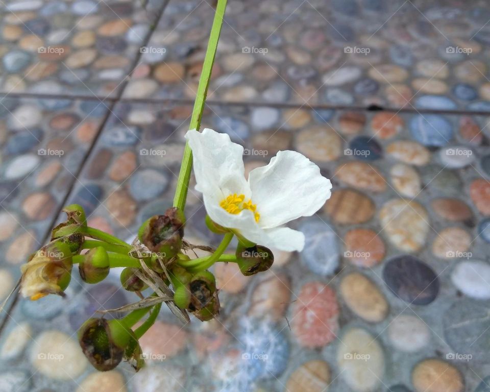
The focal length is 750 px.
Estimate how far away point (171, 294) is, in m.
0.21
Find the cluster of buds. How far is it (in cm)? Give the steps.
Pixel: (135, 276)
Opposite edges: (21, 286), (270, 266)
Span in pixels = √((270 - 21)² + (286 - 266)²) = 250 px
True span ≈ 6.7 cm
Depth = focal length · true span / span in pixels = 750 · 6.7 / 250 = 20.1 cm
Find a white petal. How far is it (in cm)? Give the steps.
Pixel: (287, 188)
Opposite edges: (252, 201), (322, 176)
Span in pixels = √((322 - 252)² + (201 - 176)²) = 74 px
True span ≈ 2.2 cm
Depth = focal length · true span / span in pixels = 750 · 2.2 / 74 = 22.3 cm
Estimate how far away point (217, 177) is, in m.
0.22
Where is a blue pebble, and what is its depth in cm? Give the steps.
Pixel: (320, 247)
Opposite edges: (313, 219), (326, 275)
Span in pixels = √((326 - 313)² + (275 - 219)²) = 57 px
True span ≈ 2.6 cm
Depth = focal length · true span / span in pixels = 750 · 2.6 / 57 = 34.2 cm
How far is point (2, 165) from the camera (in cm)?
37.6
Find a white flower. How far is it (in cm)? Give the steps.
Pixel: (258, 192)
Opposite edges: (186, 137), (311, 215)
Span in pixels = √((311 - 186)² + (215 - 137)²) = 147 px
True span ≈ 4.3 cm
Depth = focal length · true span / span in pixels = 750 · 4.3 / 147 = 21.9 cm
